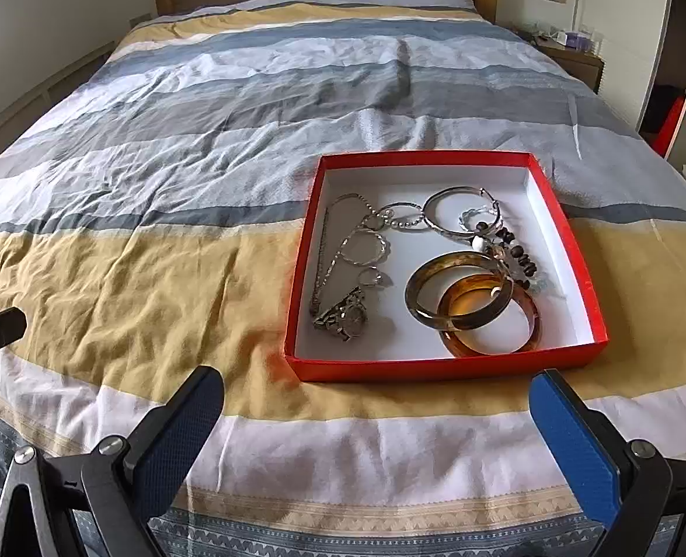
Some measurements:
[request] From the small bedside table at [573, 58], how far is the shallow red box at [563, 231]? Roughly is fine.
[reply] 63 inches
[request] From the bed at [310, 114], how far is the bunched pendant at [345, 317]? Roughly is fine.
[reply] 13 inches
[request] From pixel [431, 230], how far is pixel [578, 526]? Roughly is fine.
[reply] 10 inches
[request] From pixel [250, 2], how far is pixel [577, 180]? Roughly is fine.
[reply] 63 inches
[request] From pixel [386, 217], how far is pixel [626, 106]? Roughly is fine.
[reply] 60 inches
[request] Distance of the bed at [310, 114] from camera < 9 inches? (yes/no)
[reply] no
